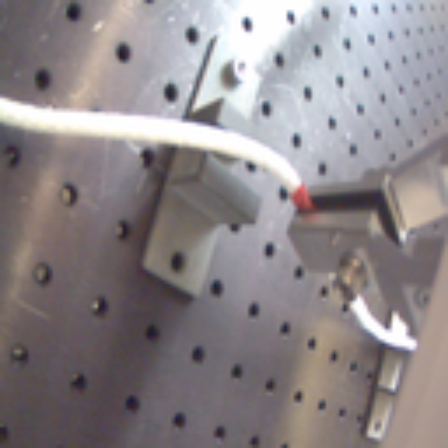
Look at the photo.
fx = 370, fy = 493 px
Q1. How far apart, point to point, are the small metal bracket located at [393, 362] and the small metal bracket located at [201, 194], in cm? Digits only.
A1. 20.8

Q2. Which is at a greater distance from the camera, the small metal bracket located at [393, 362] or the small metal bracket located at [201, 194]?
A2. small metal bracket located at [393, 362]

